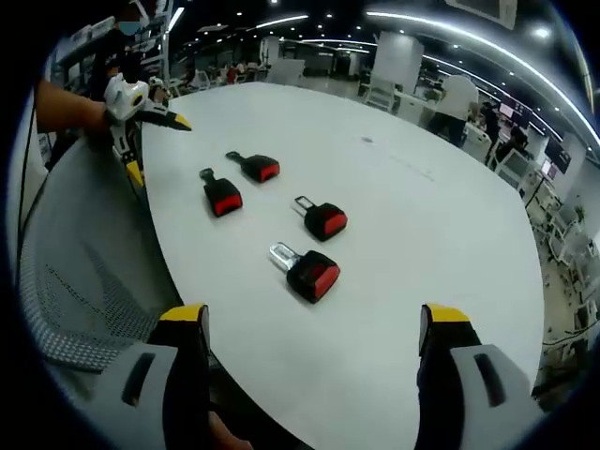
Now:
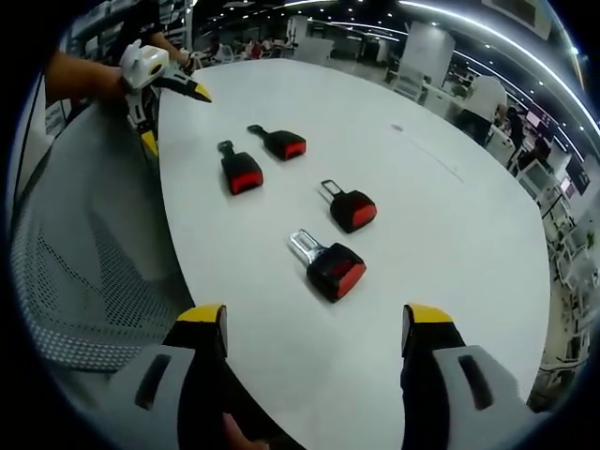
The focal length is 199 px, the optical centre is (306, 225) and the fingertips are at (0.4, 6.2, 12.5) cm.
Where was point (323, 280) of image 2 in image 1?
[302, 283]
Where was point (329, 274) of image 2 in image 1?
[306, 277]
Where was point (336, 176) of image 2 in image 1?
[308, 193]
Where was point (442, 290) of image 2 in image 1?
[421, 284]
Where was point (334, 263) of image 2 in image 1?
[309, 268]
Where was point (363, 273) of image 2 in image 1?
[338, 274]
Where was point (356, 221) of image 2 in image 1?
[328, 230]
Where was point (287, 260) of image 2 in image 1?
[268, 270]
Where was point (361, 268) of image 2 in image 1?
[335, 270]
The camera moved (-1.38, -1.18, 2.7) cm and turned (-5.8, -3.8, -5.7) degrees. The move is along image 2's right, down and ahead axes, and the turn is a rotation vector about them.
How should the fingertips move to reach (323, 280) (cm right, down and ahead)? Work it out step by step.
Same point in image 1: (302, 283)
Lens distortion: small
With the camera's turn undone = (302, 283) rotated by (5.8, 3.8, 5.7) degrees = (311, 262)
Shift in y = 262 − 280 = -18 px
Pixels from centre = 262 − 225 = 37 px
Depth = (focal length × move down − pixels from centre × move ahead) ÷ shift = (199 × (-1.18) − 37 × 2.7) ÷ (-18) = (-234.82 − 99.9) ÷ (-18) = -334.72 ÷ (-18) = 18.6 cm
Right of the camera ≈ 1.7 cm
Down from the camera ≈ 5.3 cm
Offset = (right, down, depth) − fingertips = (1.7, 5.3, 18.6) − (0.4, 6.2, 12.5) = (1.3, -0.9, 6.1) cm
Between the fingers? no
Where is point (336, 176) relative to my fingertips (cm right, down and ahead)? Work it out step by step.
Same point in image 1: (308, 193)
Lens distortion: small
With the camera's turn undone = (308, 193) rotated by (5.8, 3.8, 5.7) degrees = (326, 173)
Shift in x = 326 − 336 = -10 px
Pixels from centre = 326 − 306 = 20 px
Depth = (focal length × move right − pixels from centre × move ahead) ÷ shift = (199 × (-1.38) − 20 × 2.7) ÷ (-10) = (-274.62 − 54) ÷ (-10) = -328.62 ÷ (-10) = 32.9 cm
Right of the camera ≈ 5.1 cm
Down from the camera ≈ -8.2 cm
Offset = (right, down, depth) − fingertips = (5.1, -8.2, 32.9) − (0.4, 6.2, 12.5) = (4.7, -14.4, 20.4) cm
Between the fingers? no
